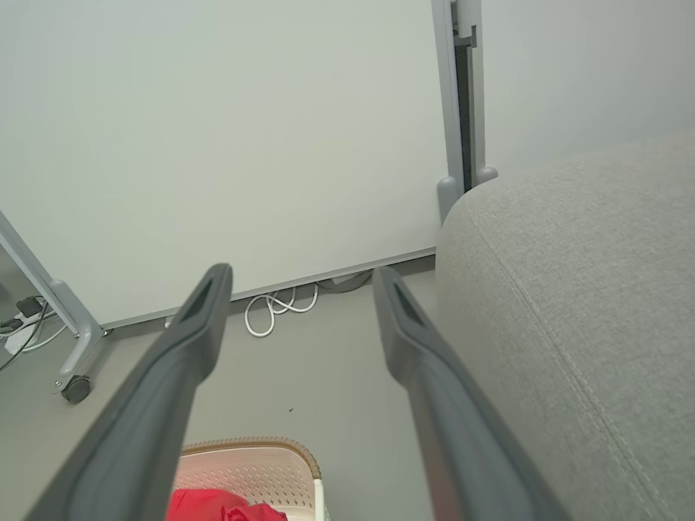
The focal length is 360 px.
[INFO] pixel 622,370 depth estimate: 0.227 metres
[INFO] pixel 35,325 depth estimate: 1.059 metres
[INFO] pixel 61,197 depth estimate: 0.673 metres
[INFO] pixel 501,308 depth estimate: 0.327 metres
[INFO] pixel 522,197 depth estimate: 0.406 metres
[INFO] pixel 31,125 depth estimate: 0.592 metres
